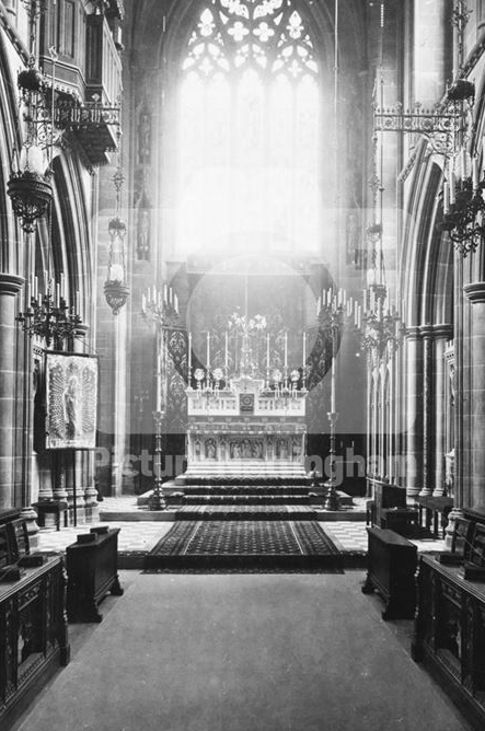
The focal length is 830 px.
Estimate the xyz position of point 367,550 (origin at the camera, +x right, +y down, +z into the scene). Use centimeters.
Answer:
(131, 194, 872)

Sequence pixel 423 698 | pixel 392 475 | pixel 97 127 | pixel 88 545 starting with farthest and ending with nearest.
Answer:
pixel 392 475, pixel 97 127, pixel 88 545, pixel 423 698

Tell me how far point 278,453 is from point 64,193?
6296 mm

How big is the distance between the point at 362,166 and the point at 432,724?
14899 mm

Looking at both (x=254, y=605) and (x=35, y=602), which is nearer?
(x=35, y=602)

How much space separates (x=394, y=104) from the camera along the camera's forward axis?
617 inches

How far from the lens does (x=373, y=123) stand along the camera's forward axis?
54.9ft

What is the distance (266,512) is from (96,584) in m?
5.95

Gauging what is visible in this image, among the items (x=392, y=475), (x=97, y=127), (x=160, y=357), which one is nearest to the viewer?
(x=97, y=127)

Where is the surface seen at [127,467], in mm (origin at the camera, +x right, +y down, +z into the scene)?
(-2284, 2026, 16547)

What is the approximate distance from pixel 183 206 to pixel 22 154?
480 inches

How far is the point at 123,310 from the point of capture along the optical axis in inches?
656

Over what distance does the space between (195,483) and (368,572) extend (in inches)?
278

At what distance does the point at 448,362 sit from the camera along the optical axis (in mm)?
13005

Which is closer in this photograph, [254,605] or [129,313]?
[254,605]

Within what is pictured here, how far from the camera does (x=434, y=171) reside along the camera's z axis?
12389mm

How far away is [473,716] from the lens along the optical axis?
14.1ft

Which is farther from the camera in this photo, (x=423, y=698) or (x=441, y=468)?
(x=441, y=468)

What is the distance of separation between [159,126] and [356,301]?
5.86 metres

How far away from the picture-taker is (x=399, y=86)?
50.3ft

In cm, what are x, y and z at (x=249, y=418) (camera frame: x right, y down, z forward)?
(12, 99, 1558)

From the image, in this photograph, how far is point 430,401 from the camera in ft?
43.7

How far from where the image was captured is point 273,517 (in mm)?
12387
